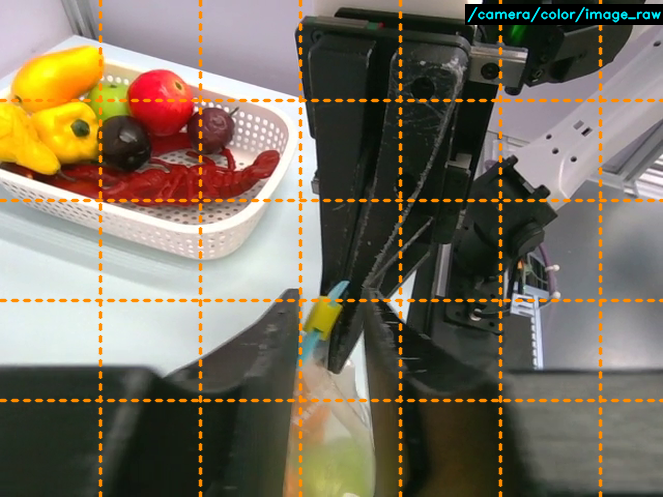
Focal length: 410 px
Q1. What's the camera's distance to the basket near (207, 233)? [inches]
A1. 15.8 in

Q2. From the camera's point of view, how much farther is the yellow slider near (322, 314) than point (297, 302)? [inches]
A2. 0.8 in

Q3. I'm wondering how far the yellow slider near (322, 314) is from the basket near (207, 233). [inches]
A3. 11.2 in

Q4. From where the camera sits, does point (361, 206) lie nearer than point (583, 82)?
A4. Yes

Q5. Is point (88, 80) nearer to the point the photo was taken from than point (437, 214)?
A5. No

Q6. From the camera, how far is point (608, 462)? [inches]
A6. 1.2 in

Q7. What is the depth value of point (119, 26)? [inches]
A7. 29.5 in

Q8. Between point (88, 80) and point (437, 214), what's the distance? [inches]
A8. 21.3 in

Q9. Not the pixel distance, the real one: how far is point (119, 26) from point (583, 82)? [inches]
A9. 32.1 in

